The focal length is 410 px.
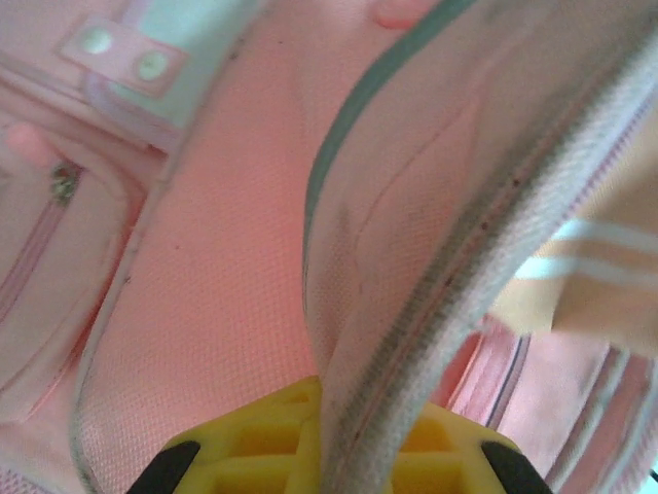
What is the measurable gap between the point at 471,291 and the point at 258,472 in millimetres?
40

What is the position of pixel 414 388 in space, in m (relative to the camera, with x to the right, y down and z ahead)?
(0.012, 0.019, 0.057)

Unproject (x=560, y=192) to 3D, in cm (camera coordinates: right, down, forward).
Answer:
(3.3, -0.8, 5.7)

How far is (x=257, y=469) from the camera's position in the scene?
2.31 inches

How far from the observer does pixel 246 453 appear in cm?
6.8

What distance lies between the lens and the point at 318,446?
62 mm

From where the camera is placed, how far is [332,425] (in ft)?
0.202

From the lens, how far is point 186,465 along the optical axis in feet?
0.190

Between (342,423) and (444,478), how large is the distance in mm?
17

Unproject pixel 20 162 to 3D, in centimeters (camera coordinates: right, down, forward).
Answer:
(-13.9, -3.9, 18.2)

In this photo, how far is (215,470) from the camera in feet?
0.187

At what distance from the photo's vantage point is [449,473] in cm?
5.8

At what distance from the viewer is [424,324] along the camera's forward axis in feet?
0.190

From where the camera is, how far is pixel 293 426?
0.230ft

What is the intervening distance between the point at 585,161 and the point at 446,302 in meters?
0.028
